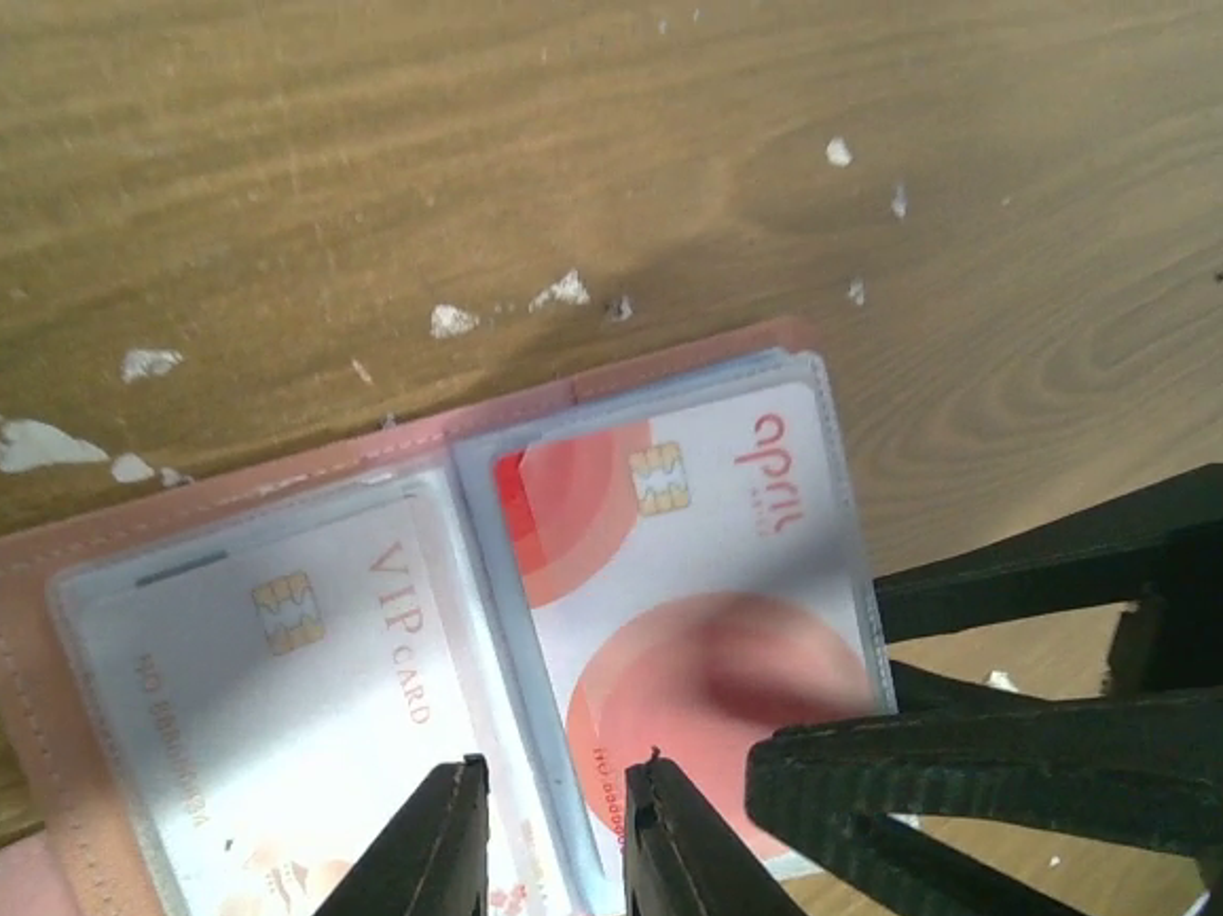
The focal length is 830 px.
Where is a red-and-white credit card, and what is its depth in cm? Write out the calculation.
Position in the image: (699, 572)
Edges: (651, 418), (766, 860)
Size in pixels = √((766 − 651)² + (860 − 418)²) = 457 px
Real size ≈ 7.8 cm
Distance from the camera = focal length × real size / size in pixels = 830 × 7.8 / 457 = 14.2 cm
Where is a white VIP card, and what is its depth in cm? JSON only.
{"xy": [276, 675], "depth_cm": 12.6}
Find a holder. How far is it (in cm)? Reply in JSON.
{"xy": [20, 618], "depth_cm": 11.7}
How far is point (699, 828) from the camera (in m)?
0.074
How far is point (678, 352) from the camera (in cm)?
16.9
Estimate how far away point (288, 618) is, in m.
0.127
